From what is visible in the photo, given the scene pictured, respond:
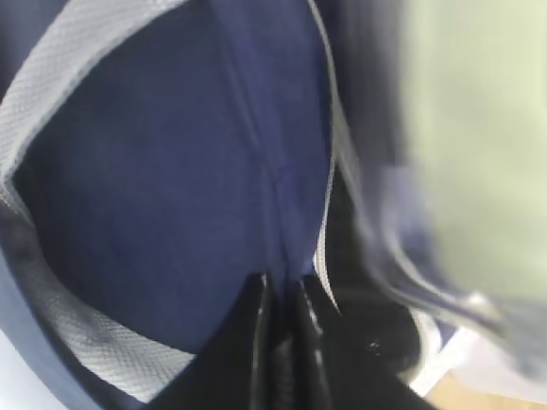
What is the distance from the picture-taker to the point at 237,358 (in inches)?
3.16

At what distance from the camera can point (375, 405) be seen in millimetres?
67

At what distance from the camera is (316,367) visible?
0.079 metres

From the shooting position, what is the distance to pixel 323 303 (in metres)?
0.100

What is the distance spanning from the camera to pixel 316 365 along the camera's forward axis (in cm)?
8.0

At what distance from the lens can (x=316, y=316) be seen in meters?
0.094

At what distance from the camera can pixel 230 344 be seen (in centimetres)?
8.5

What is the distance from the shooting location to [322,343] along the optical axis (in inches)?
3.35

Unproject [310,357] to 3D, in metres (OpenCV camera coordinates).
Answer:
(0.007, 0.027, 0.083)

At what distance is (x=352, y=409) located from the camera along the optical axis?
66 millimetres
